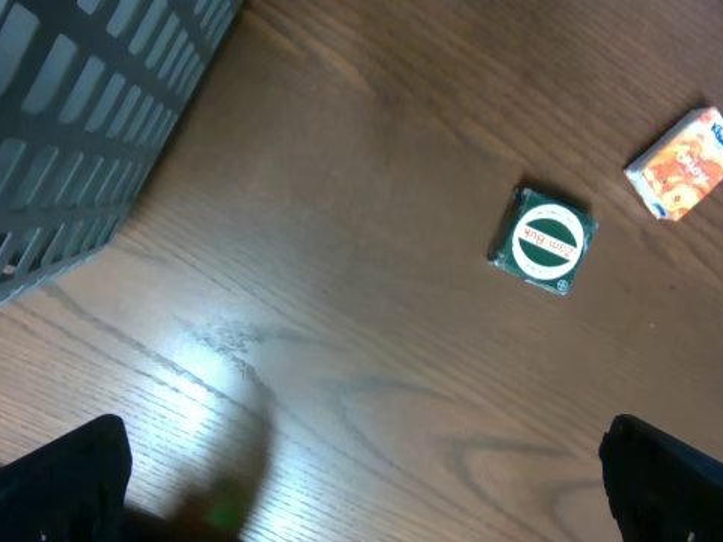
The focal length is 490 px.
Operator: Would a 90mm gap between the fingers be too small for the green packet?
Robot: No
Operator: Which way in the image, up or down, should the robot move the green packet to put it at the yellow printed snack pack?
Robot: Up
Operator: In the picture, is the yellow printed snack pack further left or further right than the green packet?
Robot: Right
